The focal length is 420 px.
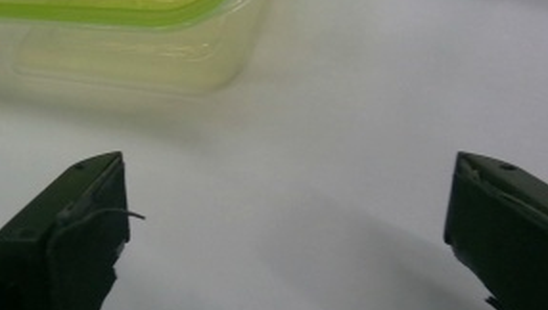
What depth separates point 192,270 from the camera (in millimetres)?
137

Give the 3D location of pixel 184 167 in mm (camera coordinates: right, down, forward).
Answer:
(-34, 5, 155)

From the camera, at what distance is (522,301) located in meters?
0.08

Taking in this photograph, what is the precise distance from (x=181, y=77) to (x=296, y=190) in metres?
0.07

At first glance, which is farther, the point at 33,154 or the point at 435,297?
the point at 33,154

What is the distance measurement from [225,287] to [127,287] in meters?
0.03

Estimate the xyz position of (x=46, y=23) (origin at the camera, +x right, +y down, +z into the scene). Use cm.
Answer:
(-7.6, -4.4, 13.4)

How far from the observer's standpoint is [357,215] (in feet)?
0.45

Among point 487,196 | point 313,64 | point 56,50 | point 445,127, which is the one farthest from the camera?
point 56,50

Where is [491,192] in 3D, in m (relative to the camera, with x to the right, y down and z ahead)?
(0.041, 0.007, 0.081)

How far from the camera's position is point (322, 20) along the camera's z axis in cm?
17.8

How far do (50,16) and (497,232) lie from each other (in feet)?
0.46

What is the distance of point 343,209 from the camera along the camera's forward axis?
13.8 cm

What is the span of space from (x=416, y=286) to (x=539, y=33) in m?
0.10

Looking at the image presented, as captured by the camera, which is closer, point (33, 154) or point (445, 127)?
point (445, 127)

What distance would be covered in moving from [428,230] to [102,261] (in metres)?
0.10

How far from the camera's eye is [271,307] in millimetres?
127

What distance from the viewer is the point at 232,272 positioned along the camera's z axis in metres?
0.13

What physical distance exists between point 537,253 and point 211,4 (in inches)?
3.93

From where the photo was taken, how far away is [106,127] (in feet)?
0.56

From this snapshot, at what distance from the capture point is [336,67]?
0.540 feet

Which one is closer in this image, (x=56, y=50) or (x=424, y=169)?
(x=424, y=169)

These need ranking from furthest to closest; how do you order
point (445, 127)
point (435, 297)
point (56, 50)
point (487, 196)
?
point (56, 50)
point (445, 127)
point (435, 297)
point (487, 196)
